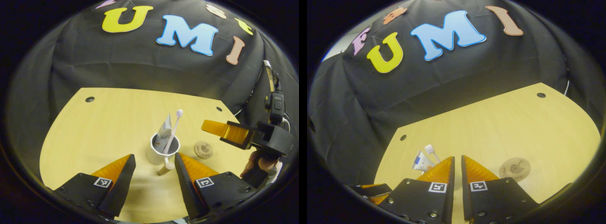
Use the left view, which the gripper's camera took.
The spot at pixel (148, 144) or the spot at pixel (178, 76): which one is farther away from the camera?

the spot at pixel (178, 76)

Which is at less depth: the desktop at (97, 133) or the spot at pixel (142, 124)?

the desktop at (97, 133)

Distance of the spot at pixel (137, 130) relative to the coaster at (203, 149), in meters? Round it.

around 0.29 metres

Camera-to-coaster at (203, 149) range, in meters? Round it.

around 0.34 metres

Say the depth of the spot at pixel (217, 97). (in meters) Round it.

around 0.73 metres

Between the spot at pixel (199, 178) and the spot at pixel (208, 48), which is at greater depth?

the spot at pixel (208, 48)

